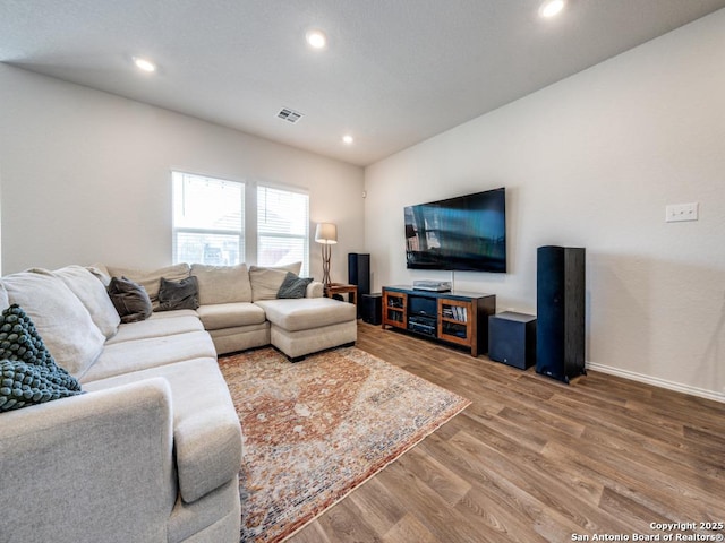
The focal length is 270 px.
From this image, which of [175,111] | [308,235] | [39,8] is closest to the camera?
[39,8]

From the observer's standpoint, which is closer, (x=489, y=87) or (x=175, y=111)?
(x=489, y=87)

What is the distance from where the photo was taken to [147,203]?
9.73 ft

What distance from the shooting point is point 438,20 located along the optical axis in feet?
6.07

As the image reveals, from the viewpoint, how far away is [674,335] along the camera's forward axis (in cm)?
197

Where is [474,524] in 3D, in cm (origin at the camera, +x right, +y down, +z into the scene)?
(42, 95, 100)

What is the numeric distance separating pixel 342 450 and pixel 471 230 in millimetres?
2576

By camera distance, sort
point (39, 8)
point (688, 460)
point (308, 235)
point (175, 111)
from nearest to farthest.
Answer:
point (688, 460), point (39, 8), point (175, 111), point (308, 235)

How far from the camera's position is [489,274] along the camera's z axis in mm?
3051

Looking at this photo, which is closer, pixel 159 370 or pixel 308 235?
pixel 159 370

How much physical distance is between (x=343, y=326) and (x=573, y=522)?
2.12 m

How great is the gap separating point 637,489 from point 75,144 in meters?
4.77

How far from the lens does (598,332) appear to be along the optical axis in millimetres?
2303

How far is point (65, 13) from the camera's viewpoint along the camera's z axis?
1811mm

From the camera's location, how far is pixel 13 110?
93.0 inches

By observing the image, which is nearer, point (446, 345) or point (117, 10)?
point (117, 10)

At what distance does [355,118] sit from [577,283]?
111 inches

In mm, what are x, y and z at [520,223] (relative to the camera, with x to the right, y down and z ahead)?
(1640, -500, 2771)

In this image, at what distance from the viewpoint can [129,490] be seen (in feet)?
2.17

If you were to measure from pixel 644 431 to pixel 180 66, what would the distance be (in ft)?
13.9

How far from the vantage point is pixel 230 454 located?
0.81 metres

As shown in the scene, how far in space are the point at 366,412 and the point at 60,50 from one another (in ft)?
12.1

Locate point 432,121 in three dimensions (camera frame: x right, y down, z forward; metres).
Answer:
(0.84, -1.81, 3.22)
